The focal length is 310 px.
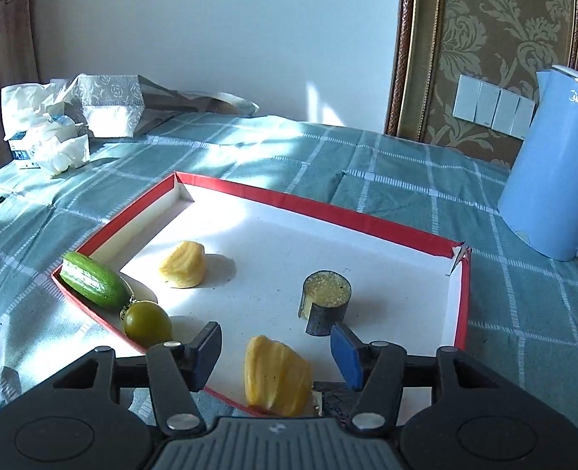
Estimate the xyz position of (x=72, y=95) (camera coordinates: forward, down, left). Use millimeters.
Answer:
(486, -293, 435)

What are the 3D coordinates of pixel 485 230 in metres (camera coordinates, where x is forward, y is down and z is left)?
(0.338, -0.008, -0.244)

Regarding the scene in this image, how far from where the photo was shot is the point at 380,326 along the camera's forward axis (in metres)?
0.229

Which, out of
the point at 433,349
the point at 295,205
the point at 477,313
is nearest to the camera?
the point at 433,349

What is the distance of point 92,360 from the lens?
0.235 ft

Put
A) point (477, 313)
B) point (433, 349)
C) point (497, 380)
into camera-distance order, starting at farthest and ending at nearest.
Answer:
point (477, 313) > point (433, 349) > point (497, 380)

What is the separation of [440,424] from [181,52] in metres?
0.890

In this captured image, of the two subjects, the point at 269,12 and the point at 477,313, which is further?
the point at 269,12

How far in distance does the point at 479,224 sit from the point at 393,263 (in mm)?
166

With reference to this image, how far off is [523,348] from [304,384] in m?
0.200

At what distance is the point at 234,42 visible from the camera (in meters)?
0.654

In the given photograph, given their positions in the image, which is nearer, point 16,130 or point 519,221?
point 519,221

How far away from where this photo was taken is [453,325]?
0.210 meters

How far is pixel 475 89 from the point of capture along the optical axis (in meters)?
0.485

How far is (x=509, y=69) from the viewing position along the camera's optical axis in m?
0.438

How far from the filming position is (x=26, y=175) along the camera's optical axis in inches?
17.27

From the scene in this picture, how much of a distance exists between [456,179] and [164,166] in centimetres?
43.4

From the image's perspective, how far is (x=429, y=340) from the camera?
21.7cm

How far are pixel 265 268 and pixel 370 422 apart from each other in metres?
0.222

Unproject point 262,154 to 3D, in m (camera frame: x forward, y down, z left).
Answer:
(0.457, -0.119, 0.039)

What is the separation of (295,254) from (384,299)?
3.51 inches

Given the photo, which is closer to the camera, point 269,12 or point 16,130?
point 16,130

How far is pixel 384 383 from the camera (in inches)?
2.73
